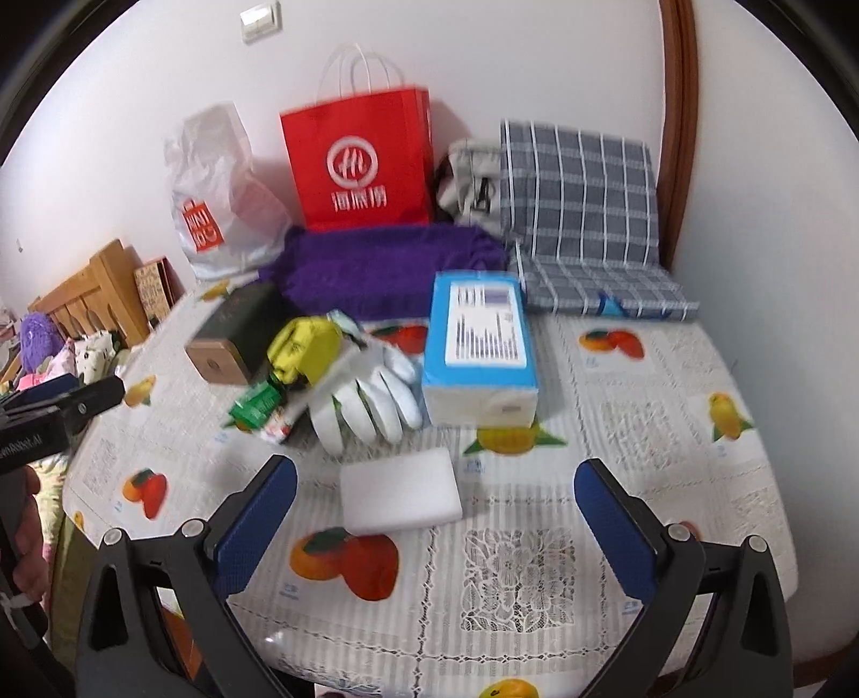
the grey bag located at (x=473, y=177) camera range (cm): 47.6
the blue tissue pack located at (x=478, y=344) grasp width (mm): 89
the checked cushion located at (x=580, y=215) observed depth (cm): 42.6
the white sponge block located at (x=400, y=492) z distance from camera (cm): 21.6
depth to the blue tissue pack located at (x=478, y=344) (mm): 270
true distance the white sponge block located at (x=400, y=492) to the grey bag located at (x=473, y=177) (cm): 47.8
